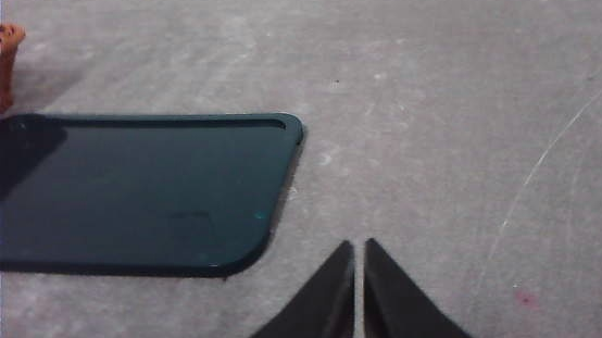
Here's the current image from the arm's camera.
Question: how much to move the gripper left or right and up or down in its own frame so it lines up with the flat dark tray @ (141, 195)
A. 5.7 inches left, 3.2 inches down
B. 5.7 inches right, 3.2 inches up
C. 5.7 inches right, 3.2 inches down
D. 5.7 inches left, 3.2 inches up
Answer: A

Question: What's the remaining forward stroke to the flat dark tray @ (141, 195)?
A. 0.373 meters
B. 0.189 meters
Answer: B

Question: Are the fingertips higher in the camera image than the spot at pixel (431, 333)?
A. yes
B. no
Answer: A

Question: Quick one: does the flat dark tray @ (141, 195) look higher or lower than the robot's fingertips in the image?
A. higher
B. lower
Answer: A

